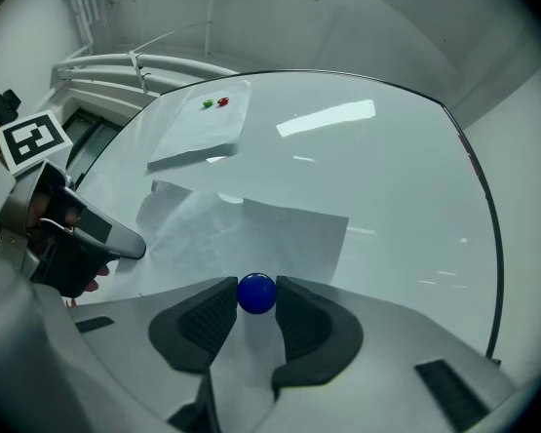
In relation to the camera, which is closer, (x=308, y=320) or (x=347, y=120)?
(x=308, y=320)

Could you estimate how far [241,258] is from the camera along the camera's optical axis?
0.138m

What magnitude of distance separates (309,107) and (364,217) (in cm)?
22.1

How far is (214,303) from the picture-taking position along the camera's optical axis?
75 millimetres

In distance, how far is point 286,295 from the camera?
9.3 centimetres

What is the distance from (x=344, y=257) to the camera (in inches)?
4.92

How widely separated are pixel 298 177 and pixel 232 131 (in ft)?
0.460

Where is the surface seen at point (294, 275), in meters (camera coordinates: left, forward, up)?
(-0.023, 0.132, -0.054)

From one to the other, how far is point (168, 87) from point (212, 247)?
139.8 cm

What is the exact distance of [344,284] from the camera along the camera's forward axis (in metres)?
0.116

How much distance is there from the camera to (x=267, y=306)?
0.101 metres

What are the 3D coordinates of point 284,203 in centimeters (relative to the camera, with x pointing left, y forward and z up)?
(-1.5, 15.6, 1.4)

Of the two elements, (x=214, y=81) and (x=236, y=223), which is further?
(x=214, y=81)

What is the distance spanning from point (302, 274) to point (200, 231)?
0.371 feet

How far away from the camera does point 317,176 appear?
0.165 metres

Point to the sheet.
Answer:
[270, 231]

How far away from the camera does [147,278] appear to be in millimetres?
135

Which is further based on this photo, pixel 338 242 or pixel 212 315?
pixel 338 242
